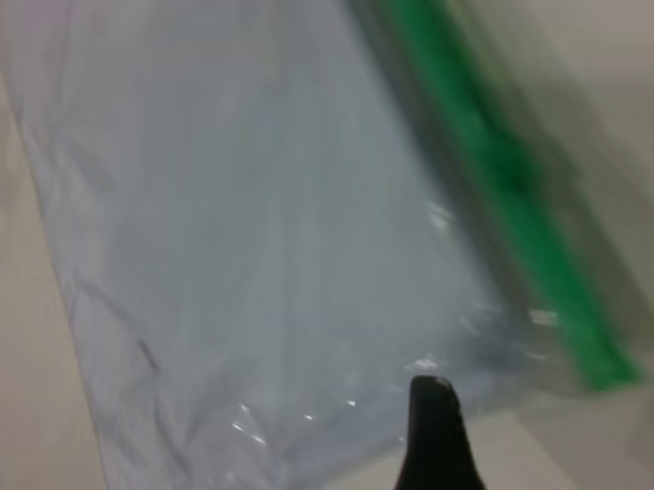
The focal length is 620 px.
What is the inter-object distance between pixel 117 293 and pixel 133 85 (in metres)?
0.090

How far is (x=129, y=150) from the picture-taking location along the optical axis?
0.852ft

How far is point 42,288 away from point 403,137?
23.9cm

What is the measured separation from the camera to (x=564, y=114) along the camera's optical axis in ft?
0.441

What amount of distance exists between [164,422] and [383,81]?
164 mm

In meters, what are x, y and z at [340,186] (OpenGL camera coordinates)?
(0.006, 0.018, -0.178)

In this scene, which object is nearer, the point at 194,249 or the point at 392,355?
the point at 392,355

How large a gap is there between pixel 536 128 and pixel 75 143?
0.227 m

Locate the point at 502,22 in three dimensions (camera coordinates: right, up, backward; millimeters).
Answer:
(41, 52, -143)

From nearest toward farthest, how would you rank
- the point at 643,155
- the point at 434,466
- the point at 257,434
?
1. the point at 434,466
2. the point at 643,155
3. the point at 257,434

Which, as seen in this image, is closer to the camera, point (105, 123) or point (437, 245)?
point (437, 245)

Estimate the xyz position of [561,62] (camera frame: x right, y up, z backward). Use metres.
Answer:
(0.051, 0.040, -0.135)

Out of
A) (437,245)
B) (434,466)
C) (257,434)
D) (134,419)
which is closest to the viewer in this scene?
(434,466)

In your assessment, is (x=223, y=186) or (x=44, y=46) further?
(x=44, y=46)

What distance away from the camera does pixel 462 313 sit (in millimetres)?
155

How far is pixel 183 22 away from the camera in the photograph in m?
0.228

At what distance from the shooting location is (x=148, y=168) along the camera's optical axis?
9.83 inches

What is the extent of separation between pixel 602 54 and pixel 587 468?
0.088 m

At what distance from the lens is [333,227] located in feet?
0.593

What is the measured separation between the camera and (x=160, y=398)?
253 millimetres

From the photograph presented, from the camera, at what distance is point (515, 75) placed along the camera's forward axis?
0.142m

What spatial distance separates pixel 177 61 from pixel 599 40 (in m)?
0.152

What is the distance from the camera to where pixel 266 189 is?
0.200 metres
